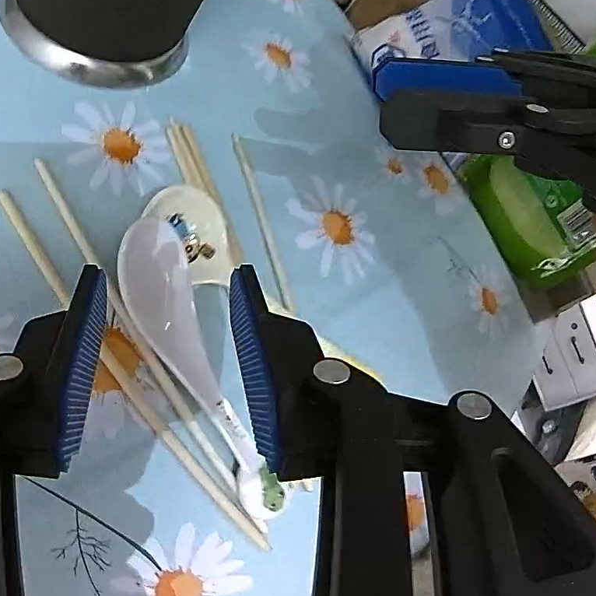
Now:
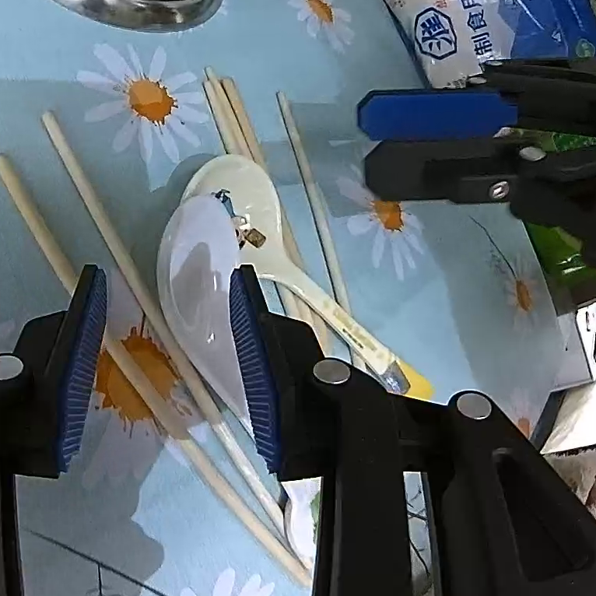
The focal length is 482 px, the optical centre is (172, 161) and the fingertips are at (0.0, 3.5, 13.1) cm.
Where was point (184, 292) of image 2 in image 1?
[144, 297]
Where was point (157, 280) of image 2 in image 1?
[122, 284]
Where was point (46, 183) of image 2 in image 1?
[38, 212]
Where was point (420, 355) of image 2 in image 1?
[376, 354]
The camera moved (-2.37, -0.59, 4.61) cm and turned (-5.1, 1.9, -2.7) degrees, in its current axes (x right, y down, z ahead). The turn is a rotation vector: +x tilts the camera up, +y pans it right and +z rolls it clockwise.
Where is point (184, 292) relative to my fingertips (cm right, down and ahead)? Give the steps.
In image 1: (144, 297)
Lens distortion: small
Corrected for the turn = (144, 297) rotated by (5.1, -1.9, 2.7) degrees = (123, 250)
Shift in x = 123 - 184 = -61 px
Pixels from centre = 123 - 172 = -49 px
Depth = (focal length · move right - pixels from centre · move ahead) / shift = (482 · (-2.37) - (-49) · 4.61) / (-61) = (-1142.34 - (-225.89)) / (-61) = -916.45 / (-61) = 15.0 cm
Right of the camera = (x - centre x) · depth / focal length = (184 - 172) · 15.0 / 482 = 0.4 cm
Down from the camera = (y - centre y) · depth / focal length = (292 - 161) · 15.0 / 482 = 4.1 cm
From the fingertips = (right, down, depth) - fingertips = (0.4, 4.1, 15.0) - (0.0, 3.5, 13.1) = (0.4, 0.6, 1.9) cm
If I closed now, would that point be between the fingertips? no
